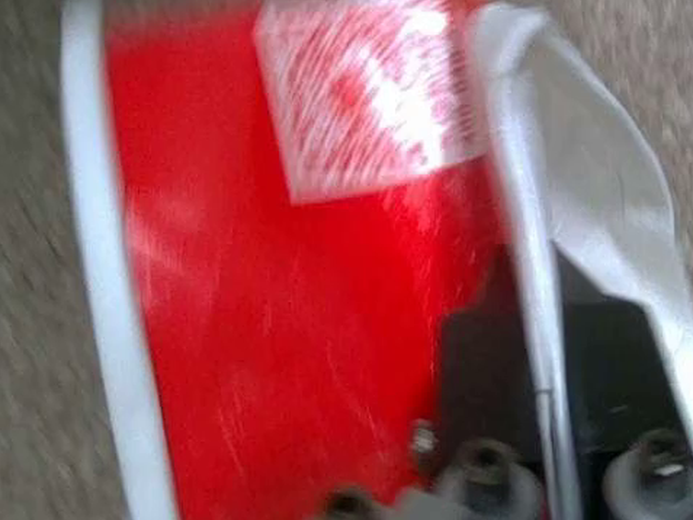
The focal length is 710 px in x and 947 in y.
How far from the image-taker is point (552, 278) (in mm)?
118

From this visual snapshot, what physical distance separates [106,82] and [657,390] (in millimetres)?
109

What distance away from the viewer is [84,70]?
14.7cm

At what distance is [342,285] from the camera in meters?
0.14

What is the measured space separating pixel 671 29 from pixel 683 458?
0.09m

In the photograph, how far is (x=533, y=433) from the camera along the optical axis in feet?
0.33

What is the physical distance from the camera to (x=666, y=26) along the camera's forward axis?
15.1 cm

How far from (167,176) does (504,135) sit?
0.207ft

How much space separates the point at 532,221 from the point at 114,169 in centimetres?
7.8

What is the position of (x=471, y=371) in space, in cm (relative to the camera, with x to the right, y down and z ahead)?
(2.0, 1.3, 11.0)

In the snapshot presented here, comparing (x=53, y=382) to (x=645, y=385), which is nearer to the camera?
(x=645, y=385)

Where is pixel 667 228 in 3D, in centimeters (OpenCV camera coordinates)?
(6.6, -0.5, 13.8)

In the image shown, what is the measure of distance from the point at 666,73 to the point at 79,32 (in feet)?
0.40

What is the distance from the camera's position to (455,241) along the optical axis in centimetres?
13.5

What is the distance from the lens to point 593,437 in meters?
0.10

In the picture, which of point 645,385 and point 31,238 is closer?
point 645,385

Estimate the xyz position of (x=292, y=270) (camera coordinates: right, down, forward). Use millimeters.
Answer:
(-9, 2, 136)

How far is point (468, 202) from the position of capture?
0.446ft

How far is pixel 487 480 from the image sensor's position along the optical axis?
0.300 feet

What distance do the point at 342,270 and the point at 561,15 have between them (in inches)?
2.61
